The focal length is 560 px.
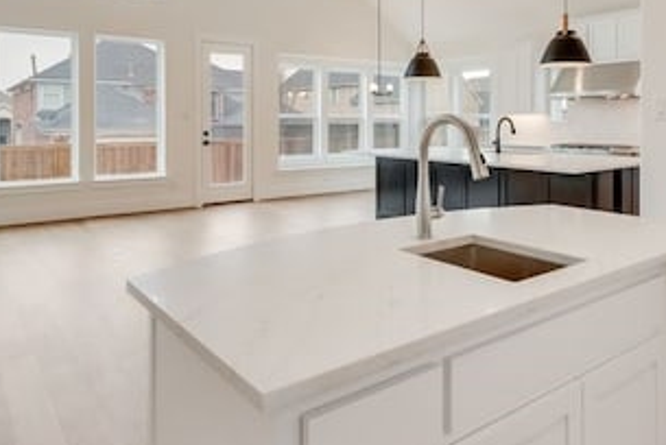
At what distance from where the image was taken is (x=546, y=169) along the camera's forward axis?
3.75 m

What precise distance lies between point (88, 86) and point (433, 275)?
6.22m

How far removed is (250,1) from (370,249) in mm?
6600

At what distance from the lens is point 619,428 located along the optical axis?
53.0 inches

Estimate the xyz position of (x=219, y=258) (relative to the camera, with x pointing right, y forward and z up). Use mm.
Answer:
(-265, 1441, -72)

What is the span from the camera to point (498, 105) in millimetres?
7559

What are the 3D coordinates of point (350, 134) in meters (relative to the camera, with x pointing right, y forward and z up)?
(0.30, 8.56, 1.40)

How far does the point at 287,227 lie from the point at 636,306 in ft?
15.7

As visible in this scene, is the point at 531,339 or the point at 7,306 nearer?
the point at 531,339

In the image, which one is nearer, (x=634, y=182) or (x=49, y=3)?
(x=634, y=182)

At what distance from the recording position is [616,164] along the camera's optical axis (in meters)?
4.01

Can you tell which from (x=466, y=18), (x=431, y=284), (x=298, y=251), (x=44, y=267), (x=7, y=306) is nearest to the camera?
(x=431, y=284)

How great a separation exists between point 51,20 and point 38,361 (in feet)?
14.8

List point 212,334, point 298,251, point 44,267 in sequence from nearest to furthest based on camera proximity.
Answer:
point 212,334, point 298,251, point 44,267

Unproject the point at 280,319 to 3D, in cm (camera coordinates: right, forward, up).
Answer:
(-8, 102, -15)

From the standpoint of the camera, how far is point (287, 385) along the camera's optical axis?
30.5 inches

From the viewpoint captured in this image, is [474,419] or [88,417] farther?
[88,417]

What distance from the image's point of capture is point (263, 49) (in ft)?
24.4

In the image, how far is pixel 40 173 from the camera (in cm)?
649

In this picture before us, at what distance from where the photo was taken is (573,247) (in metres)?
1.44

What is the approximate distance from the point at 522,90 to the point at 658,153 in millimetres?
4996

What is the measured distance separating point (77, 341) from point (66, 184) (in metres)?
3.85

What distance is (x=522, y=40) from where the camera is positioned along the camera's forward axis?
701cm
